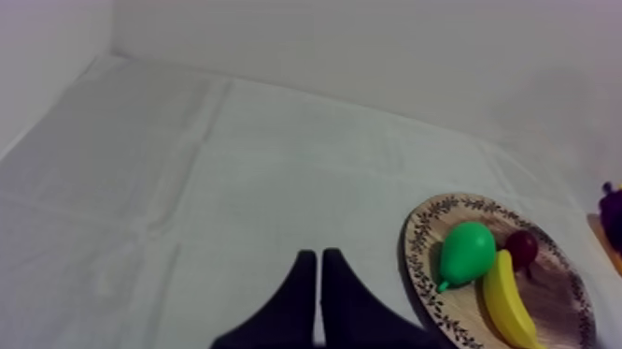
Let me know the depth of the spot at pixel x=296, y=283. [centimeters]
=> 9.4
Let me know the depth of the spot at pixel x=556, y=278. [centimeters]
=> 42.8
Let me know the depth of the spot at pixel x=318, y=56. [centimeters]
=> 64.7
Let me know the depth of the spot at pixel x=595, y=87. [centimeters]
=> 68.6
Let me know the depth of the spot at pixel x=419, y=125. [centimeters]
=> 69.5
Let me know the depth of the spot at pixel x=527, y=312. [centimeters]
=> 34.6
